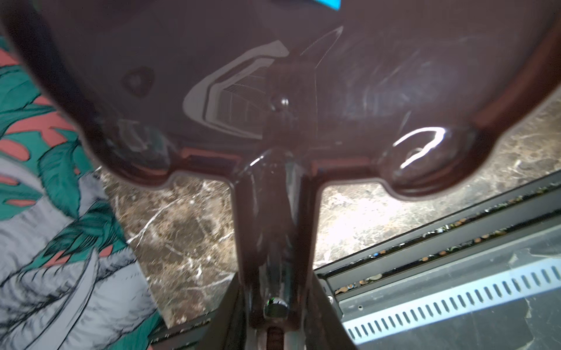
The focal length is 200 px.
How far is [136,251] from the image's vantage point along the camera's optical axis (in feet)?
1.392

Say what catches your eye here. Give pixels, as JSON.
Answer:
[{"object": "dark brown dustpan", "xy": [273, 76]}]

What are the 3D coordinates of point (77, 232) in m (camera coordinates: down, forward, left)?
(0.123, 0.410, 0.412)

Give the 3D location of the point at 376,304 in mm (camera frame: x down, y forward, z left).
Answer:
(200, 309, -160)

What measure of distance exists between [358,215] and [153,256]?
413mm

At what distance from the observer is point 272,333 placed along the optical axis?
0.062 m

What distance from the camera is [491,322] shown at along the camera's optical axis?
0.273m

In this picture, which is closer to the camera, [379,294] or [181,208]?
[379,294]

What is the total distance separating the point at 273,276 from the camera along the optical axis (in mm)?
72

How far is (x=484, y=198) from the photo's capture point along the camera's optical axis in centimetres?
26.6

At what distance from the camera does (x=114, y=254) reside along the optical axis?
45.2 centimetres

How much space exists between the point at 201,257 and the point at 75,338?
24.0cm

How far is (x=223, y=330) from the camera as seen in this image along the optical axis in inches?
2.13

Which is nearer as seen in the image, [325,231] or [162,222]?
[325,231]

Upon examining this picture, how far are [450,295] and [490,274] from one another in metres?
0.057

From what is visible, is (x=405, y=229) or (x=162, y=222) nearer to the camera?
(x=405, y=229)

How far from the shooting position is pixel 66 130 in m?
0.480

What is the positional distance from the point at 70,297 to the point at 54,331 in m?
0.046
